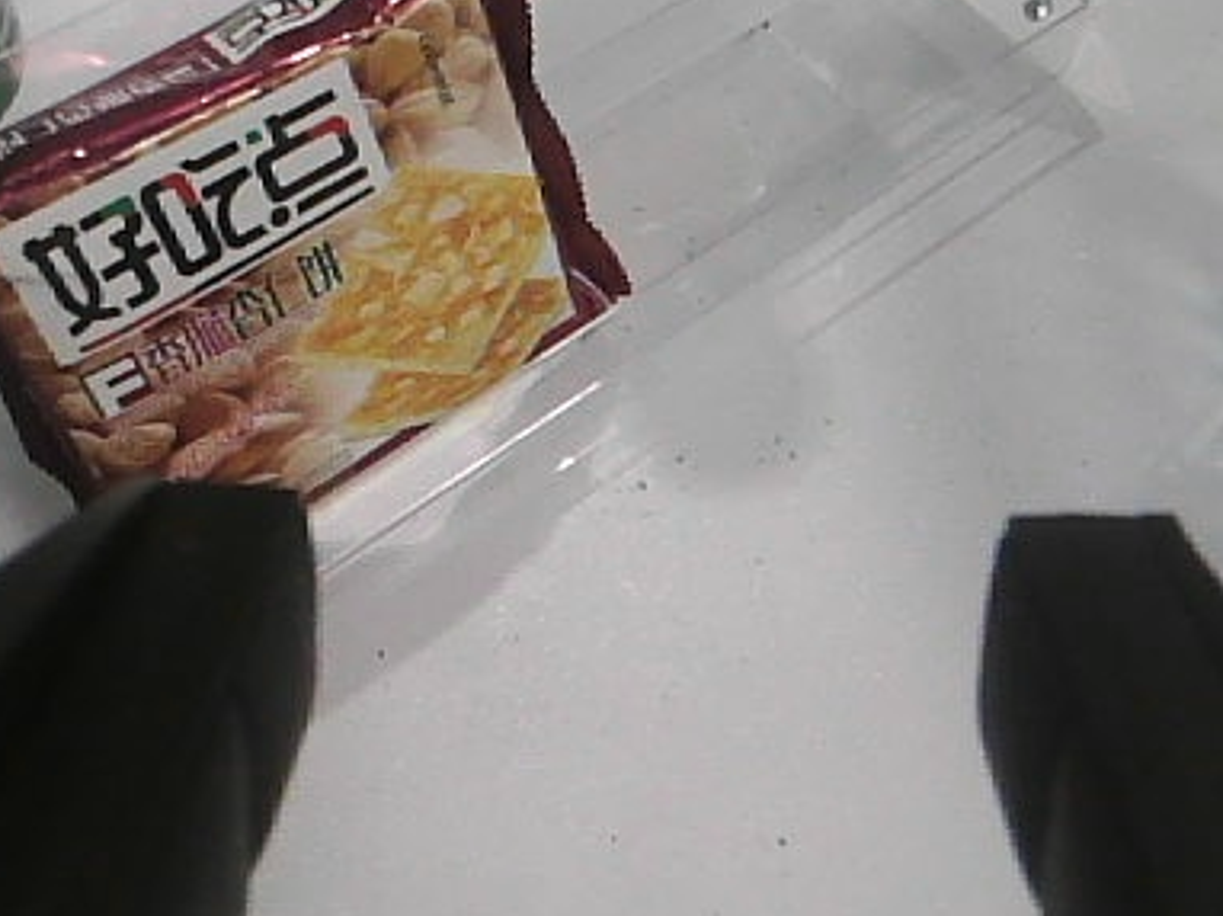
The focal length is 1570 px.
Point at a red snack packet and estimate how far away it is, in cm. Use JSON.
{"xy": [264, 251], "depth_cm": 34.0}
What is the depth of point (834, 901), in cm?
35.3
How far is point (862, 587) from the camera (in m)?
0.396
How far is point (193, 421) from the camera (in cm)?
34.9
